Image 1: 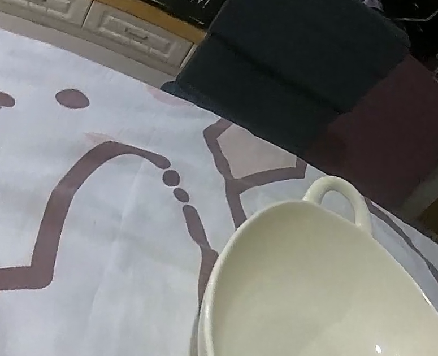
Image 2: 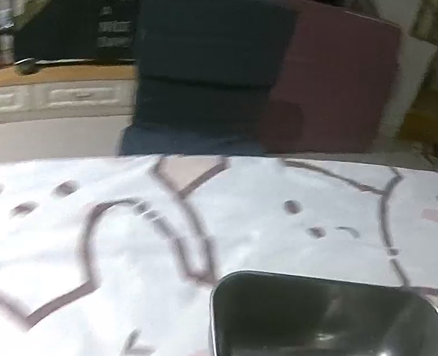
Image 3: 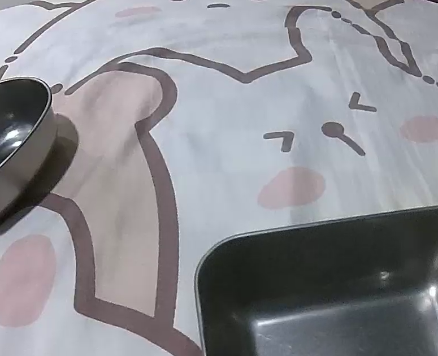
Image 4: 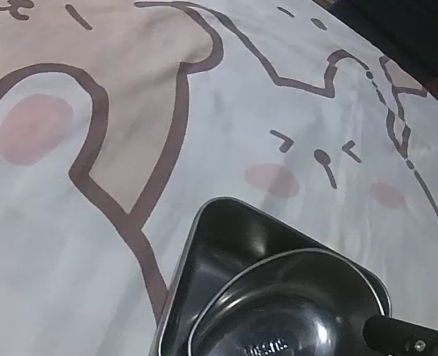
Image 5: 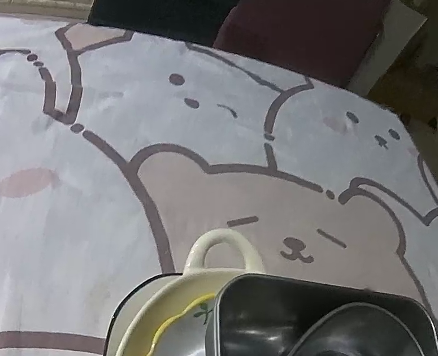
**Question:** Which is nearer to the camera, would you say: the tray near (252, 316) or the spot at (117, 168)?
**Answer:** the tray near (252, 316)

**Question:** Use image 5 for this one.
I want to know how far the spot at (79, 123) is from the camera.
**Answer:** ~400 millimeters

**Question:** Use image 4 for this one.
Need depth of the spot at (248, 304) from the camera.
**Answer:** ~183 millimeters

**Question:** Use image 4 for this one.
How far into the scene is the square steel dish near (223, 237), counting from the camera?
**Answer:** ~222 millimeters

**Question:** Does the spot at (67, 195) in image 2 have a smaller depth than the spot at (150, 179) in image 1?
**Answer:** nope

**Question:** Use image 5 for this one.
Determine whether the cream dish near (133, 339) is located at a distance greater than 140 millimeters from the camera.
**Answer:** yep

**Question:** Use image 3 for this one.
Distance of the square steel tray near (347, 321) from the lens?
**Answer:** ~188 millimeters

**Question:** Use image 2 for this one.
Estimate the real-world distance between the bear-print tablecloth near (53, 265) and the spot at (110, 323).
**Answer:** ~85 millimeters

